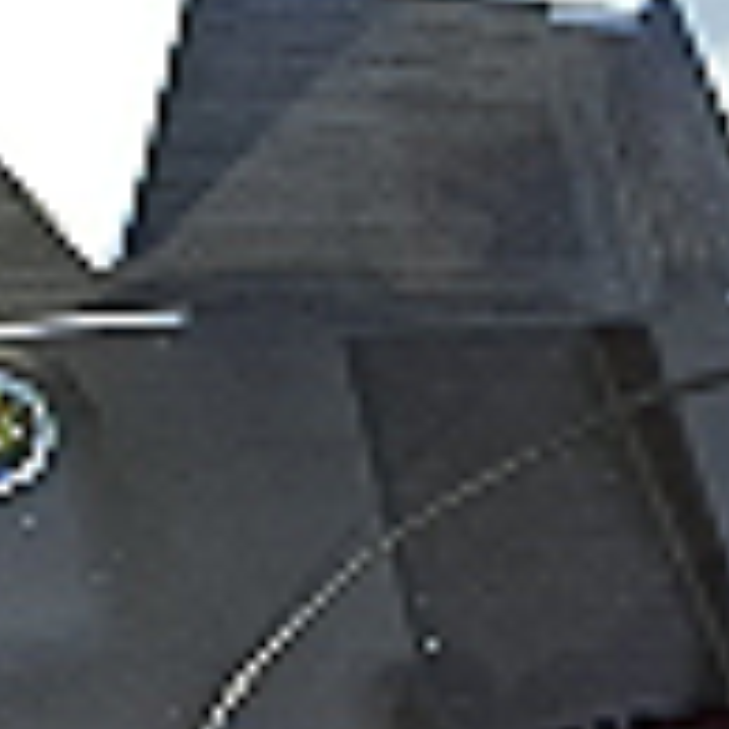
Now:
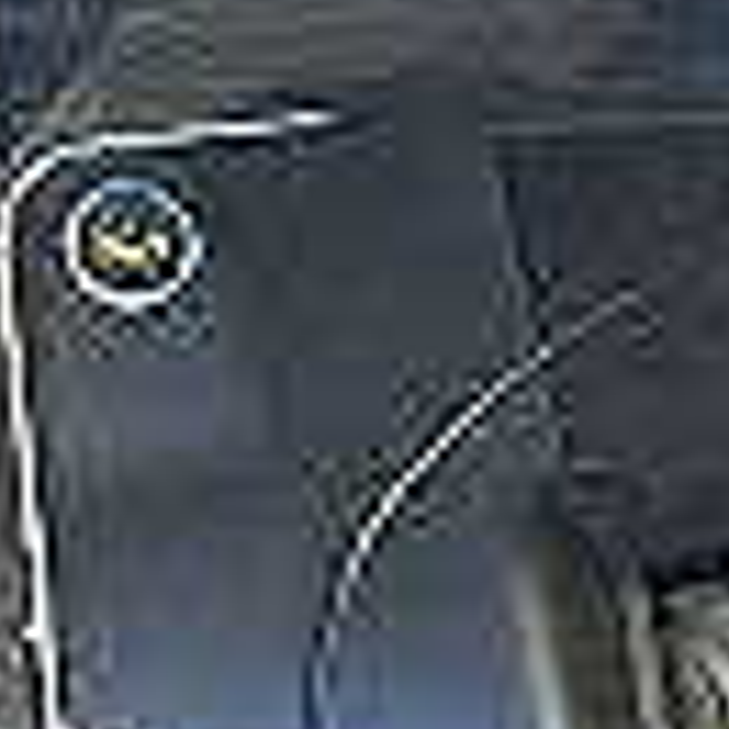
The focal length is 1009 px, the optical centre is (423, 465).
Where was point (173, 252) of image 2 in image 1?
[26, 440]
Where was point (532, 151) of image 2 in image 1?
[386, 348]
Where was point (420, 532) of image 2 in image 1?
[265, 720]
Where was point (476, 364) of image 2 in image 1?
[326, 550]
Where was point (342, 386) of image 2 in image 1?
[191, 573]
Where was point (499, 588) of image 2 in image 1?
out of view
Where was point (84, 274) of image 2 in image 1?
out of view
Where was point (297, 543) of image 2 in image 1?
out of view
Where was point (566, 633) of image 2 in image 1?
out of view
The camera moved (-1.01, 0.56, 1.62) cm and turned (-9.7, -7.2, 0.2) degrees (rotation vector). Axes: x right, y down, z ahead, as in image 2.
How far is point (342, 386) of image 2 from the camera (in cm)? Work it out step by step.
Same point in image 1: (191, 573)
Lens distortion: small
Corrected for the turn = (191, 573) rotated by (9.7, 7.2, -0.2) degrees = (322, 402)
Disparity in x = 322 - 342 = -20 px
Pixels from centre = 322 - 423 = -101 px
Depth = (focal length * move right - pixels from centre * move ahead) / disparity = (1009 * (-1.01) - (-101) * 1.62) / (-20) = (-1019.09 - (-163.62)) / (-20) = -855.47 / (-20) = 42.8 cm
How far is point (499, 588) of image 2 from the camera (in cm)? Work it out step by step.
Same point in image 1: out of view, so can't triangulate
Depth by eye: about 42.9 cm
